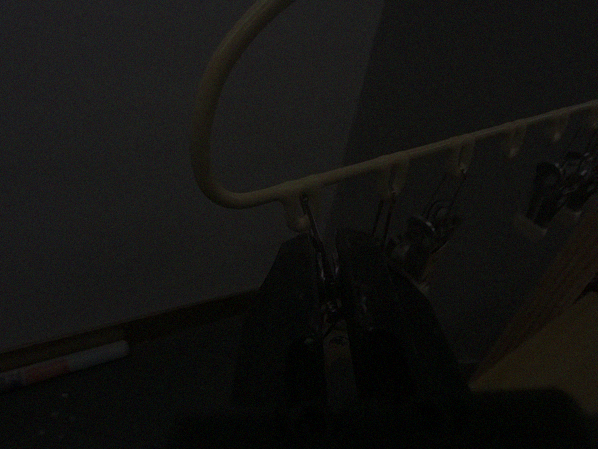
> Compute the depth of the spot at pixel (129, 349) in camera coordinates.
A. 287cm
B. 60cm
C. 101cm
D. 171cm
C
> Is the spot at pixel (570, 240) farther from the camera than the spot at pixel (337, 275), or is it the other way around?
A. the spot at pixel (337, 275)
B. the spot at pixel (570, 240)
B
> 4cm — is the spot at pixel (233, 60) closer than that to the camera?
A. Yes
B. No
B
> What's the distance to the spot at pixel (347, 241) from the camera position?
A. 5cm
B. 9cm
B
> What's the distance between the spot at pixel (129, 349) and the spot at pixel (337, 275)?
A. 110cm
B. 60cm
A
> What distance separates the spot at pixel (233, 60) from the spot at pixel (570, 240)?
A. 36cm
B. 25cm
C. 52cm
C
